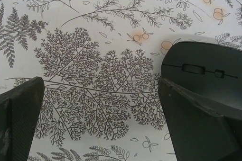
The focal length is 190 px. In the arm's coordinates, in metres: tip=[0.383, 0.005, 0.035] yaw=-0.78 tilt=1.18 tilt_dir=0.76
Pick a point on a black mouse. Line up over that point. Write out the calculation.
Black mouse: pixel (207, 79)
Where the gripper would land: (99, 86)
Error right in the picture ≈ 0.086 m
Error up in the picture ≈ 0.001 m
Picture right, in the arm's axes = (cos(yaw), sin(yaw)) = (cos(-0.78), sin(-0.78)) = (0.711, -0.703)
Picture up, in the arm's axes = (-sin(yaw), cos(yaw)) = (0.703, 0.711)
Move = error right × picture right + error up × picture up = 0.086 × (0.711, -0.703) + 0.001 × (0.703, 0.711) = (0.062, -0.060) m
Goal = tip + move = (0.383, 0.005) + (0.062, -0.060) = (0.445, -0.055) m
Length of the move = √(0.062² + (-0.060)²) = 0.086 m
Lined up before the move (within 0.02 m)? 0.086 ≥ 0.02, so no
